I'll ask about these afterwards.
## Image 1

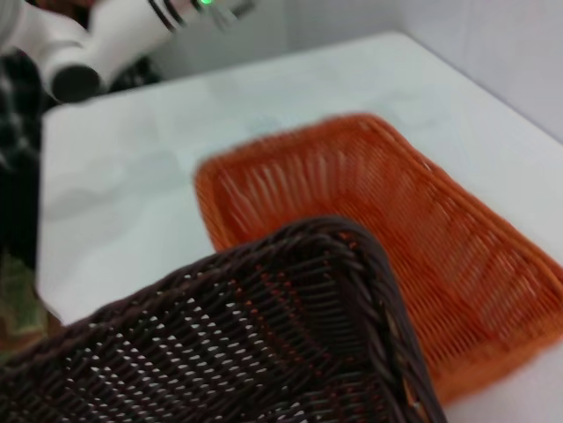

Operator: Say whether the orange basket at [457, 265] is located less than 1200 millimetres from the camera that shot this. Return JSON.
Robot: {"answer": true}
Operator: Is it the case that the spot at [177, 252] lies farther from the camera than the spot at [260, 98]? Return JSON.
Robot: {"answer": false}
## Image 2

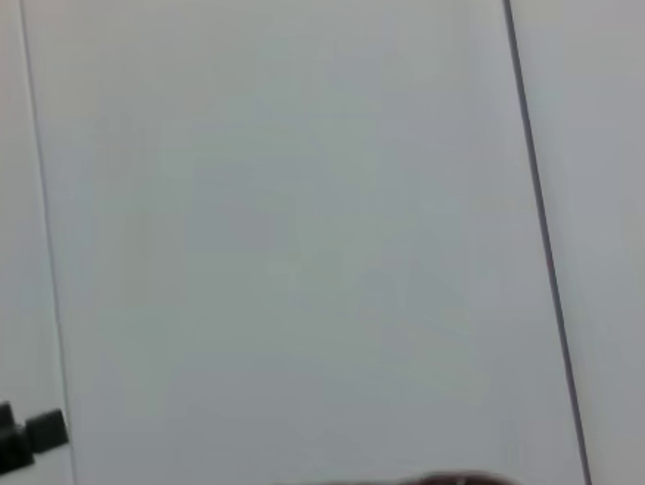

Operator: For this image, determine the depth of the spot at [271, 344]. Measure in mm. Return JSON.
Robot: {"answer_mm": 572}
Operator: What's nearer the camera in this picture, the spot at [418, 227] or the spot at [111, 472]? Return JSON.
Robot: {"answer": "spot at [418, 227]"}
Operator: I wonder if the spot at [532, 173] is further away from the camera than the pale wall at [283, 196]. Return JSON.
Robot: {"answer": false}
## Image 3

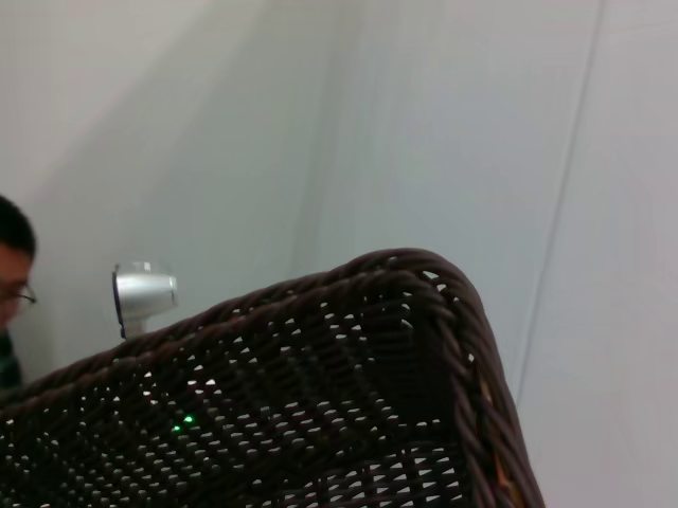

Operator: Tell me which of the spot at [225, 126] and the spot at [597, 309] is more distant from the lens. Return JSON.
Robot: {"answer": "spot at [225, 126]"}
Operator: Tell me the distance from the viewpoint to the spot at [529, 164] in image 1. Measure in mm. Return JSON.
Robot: {"answer_mm": 631}
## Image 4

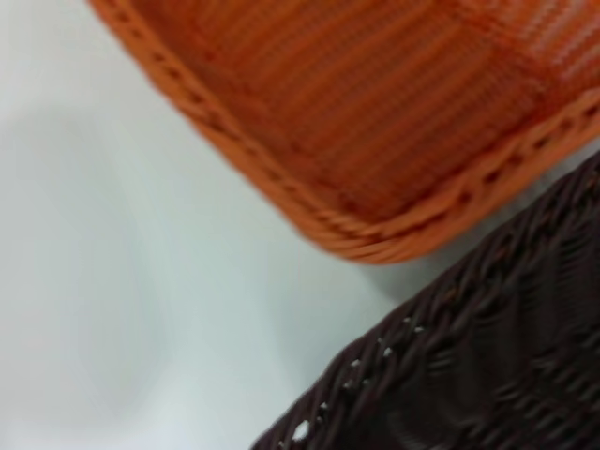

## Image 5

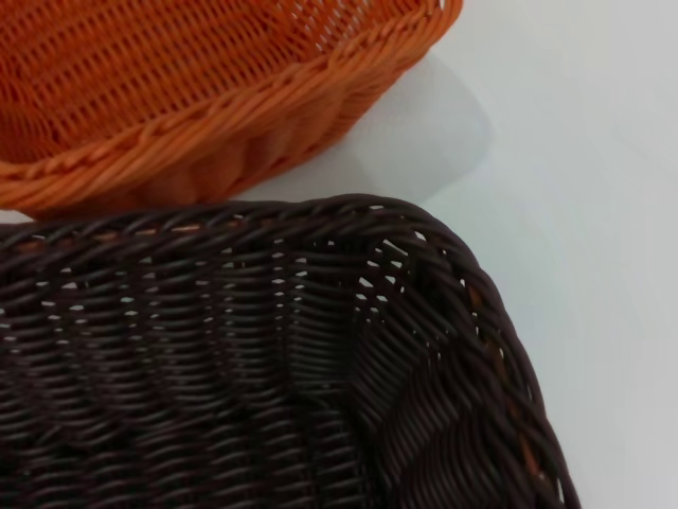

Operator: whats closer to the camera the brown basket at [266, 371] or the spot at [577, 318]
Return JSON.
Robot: {"answer": "brown basket at [266, 371]"}
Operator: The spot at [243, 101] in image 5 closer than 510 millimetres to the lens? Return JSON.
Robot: {"answer": true}
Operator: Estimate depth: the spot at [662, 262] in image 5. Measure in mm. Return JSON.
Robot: {"answer_mm": 326}
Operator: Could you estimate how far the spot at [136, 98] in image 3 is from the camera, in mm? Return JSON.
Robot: {"answer_mm": 1244}
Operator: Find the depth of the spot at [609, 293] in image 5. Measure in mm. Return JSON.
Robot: {"answer_mm": 316}
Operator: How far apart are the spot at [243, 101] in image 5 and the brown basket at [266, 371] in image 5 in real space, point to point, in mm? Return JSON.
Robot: {"answer_mm": 108}
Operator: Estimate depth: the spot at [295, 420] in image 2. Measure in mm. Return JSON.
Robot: {"answer_mm": 557}
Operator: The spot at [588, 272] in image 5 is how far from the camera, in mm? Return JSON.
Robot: {"answer_mm": 321}
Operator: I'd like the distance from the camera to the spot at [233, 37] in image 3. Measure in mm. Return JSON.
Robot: {"answer_mm": 1301}
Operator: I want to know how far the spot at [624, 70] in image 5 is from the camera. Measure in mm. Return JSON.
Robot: {"answer_mm": 386}
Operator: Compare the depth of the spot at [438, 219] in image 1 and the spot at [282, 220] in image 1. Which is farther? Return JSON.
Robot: {"answer": "spot at [282, 220] in image 1"}
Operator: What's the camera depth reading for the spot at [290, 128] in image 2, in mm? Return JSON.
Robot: {"answer_mm": 579}
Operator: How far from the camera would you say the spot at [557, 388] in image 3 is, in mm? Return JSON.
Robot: {"answer_mm": 609}
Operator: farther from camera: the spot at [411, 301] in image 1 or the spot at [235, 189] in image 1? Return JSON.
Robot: {"answer": "spot at [235, 189] in image 1"}
